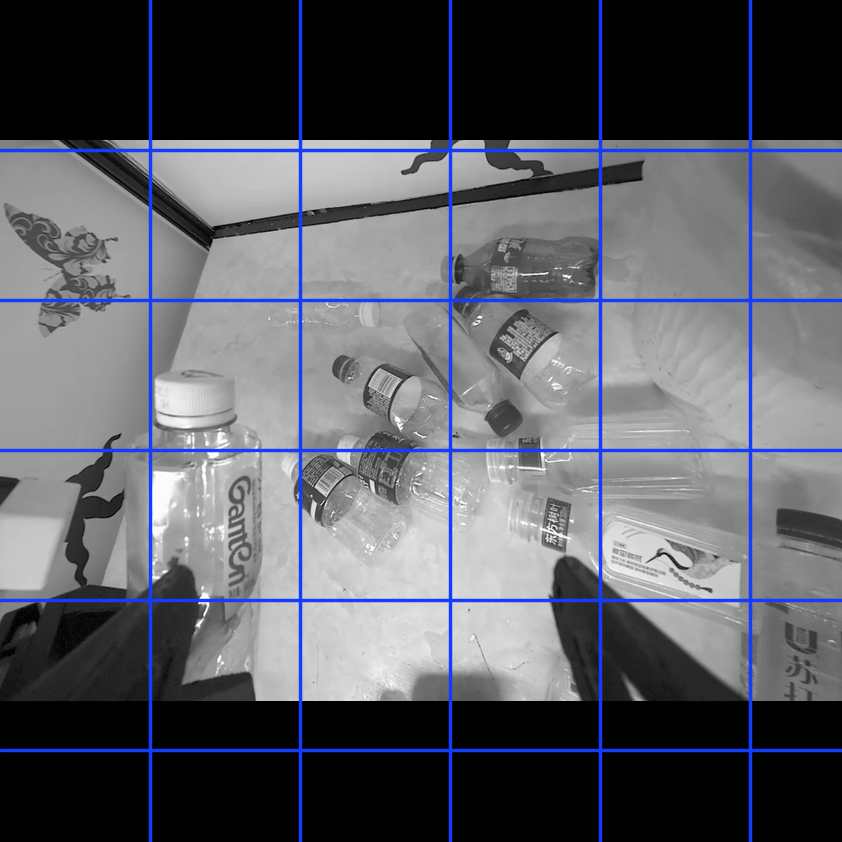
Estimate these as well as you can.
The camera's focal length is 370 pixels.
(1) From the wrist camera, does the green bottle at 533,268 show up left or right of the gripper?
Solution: Right.
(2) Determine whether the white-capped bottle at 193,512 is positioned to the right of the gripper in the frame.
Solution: No.
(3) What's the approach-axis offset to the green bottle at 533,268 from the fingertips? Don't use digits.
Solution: Thirty-one centimetres.
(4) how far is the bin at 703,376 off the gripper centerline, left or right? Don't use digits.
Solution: Right by twenty-three centimetres.
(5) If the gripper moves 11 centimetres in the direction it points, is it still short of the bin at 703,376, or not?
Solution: Yes.
